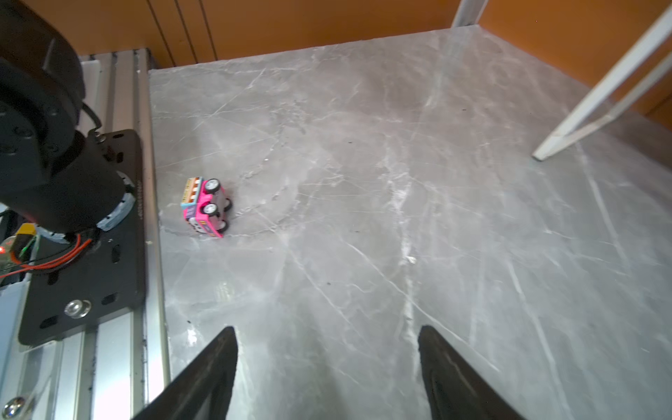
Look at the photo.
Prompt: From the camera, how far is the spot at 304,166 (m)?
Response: Approximately 0.267 m

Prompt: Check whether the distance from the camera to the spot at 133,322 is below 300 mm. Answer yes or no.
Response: Yes

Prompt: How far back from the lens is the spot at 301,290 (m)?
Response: Approximately 0.191 m

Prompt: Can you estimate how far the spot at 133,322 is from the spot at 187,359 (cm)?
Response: Approximately 5.1 cm

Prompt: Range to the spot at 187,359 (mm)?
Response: Approximately 160 mm

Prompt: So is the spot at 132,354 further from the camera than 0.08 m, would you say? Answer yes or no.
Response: Yes

